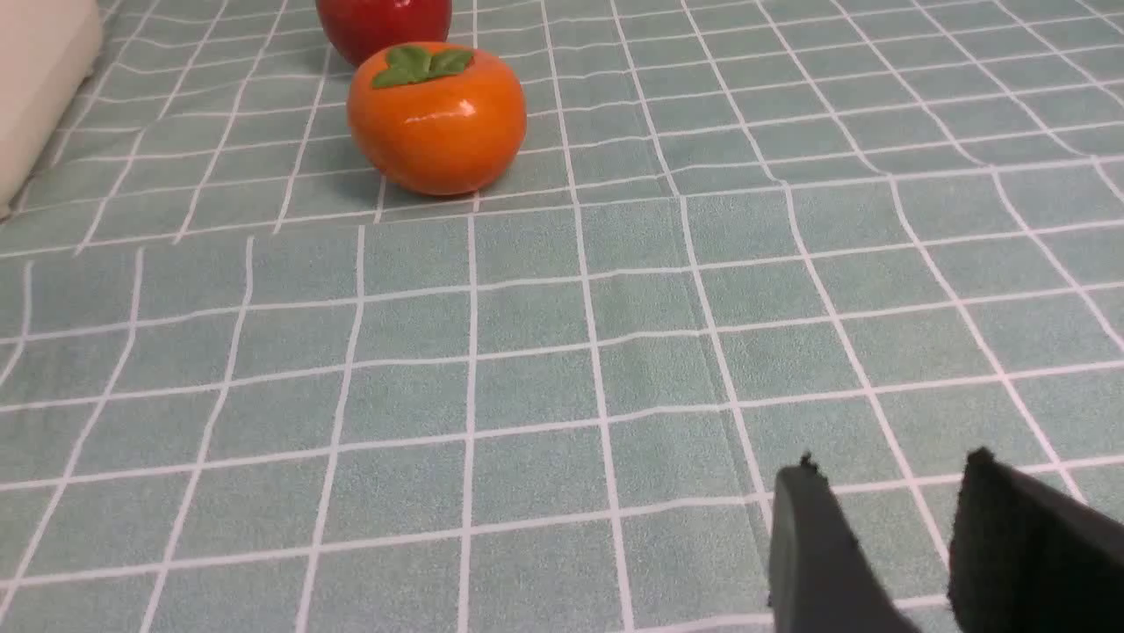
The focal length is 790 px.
What's the z-distance of the persimmon at [435, 98] from the camera? Don't use digits. Thirty-five centimetres
Looking at the persimmon at [435, 98], how wide is it? Don't use digits. Eight centimetres
